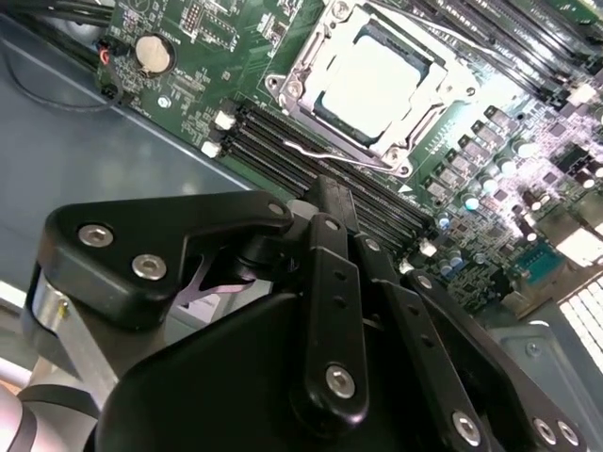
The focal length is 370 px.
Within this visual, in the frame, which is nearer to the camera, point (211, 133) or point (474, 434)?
point (474, 434)

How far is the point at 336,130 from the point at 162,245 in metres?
0.158

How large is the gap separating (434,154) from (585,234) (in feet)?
0.304

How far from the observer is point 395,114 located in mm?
208

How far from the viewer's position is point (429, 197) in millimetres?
238

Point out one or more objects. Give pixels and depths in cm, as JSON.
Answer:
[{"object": "metal load bracket", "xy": [287, 89], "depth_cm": 21.1}, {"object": "cpu", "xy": [377, 81], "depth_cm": 20.0}]

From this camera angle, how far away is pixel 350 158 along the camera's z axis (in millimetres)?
232

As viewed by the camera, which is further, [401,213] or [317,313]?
[401,213]

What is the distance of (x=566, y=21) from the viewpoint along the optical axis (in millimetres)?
179

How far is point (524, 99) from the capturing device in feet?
0.660

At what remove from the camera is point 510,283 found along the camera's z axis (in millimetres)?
241

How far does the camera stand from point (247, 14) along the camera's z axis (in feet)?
0.654

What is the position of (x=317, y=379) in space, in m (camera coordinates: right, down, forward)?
(0.003, 0.026, 0.063)

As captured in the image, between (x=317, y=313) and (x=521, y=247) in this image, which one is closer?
(x=317, y=313)

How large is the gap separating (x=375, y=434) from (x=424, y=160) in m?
0.187

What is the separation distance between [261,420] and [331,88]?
0.181m

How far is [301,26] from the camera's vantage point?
199 millimetres

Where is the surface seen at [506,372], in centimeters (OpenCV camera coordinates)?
(5.2, 3.8, 9.3)
